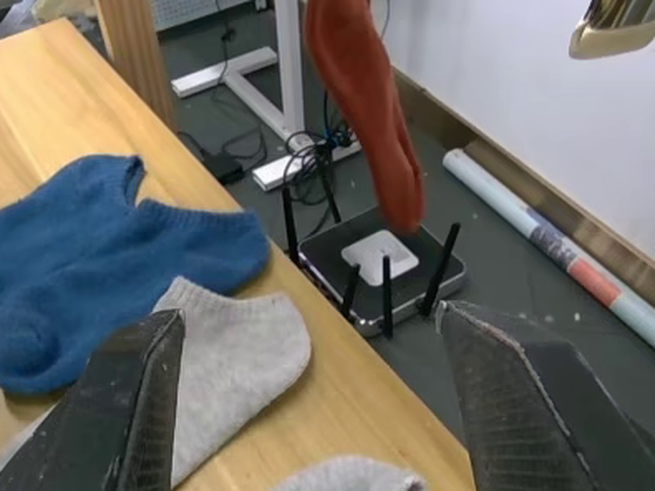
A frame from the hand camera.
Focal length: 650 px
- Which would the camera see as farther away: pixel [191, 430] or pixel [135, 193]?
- I think pixel [135, 193].
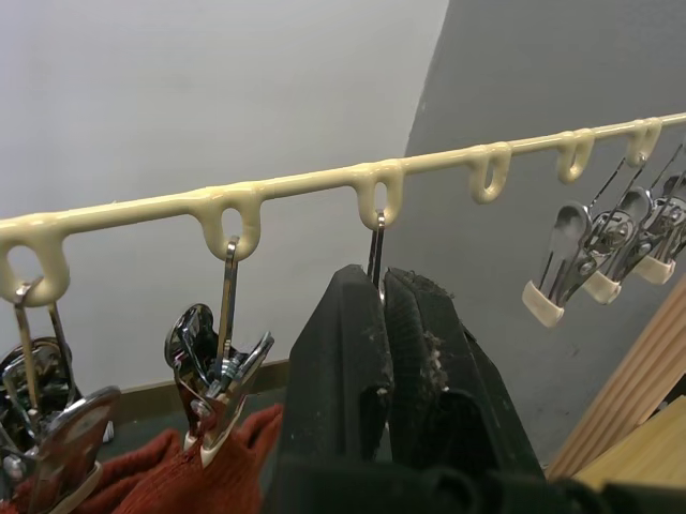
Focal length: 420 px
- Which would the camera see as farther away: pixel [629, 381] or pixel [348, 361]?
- I think pixel [629, 381].
